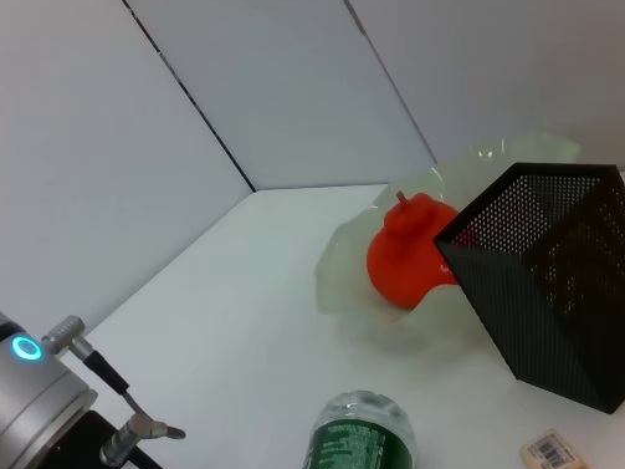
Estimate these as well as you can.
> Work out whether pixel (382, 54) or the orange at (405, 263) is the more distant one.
Pixel (382, 54)
